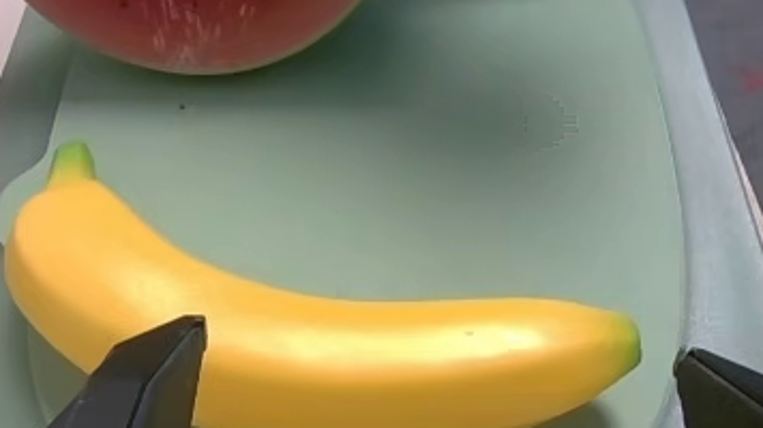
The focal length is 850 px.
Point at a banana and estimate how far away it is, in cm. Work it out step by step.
Position in the image: (331, 358)
Edges: (8, 246), (556, 417)
Apparent size = sqrt((556 - 8)**2 + (417 - 246)**2) = 574 px
Real size ~ 13.3 cm
Distance = focal length * real size / apparent size = 850 * 13.3 / 574 = 19.7 cm
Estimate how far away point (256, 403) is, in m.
0.183
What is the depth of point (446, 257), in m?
0.231
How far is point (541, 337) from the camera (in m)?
0.183
